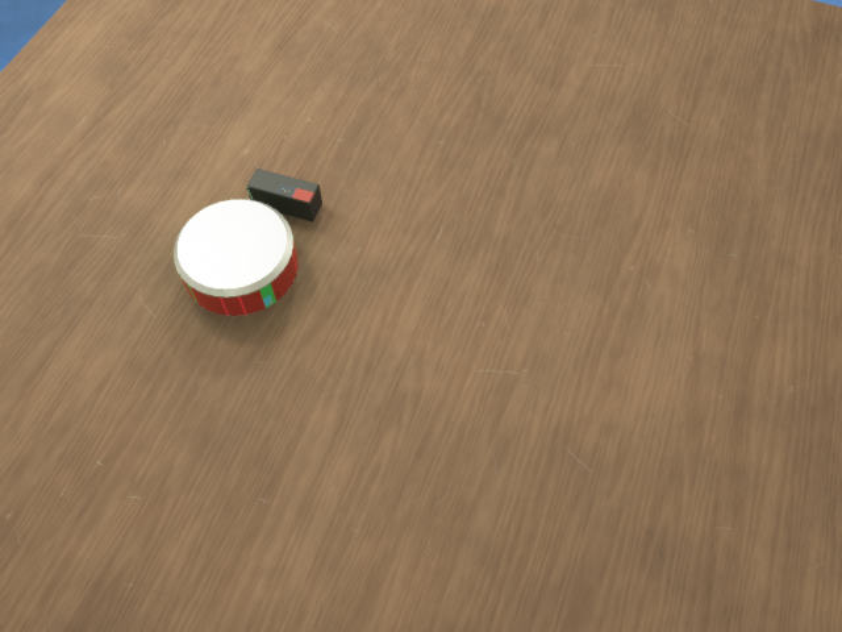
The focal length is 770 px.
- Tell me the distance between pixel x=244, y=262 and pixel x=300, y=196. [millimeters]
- 75 mm.
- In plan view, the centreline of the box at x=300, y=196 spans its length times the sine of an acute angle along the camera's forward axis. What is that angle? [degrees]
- 18°.
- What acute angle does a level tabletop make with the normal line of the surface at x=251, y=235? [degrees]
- 90°.
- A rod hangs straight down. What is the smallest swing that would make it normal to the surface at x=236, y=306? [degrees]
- 90°.
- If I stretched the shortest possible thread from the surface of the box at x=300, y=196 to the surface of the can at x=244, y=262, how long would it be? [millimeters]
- 15 mm.
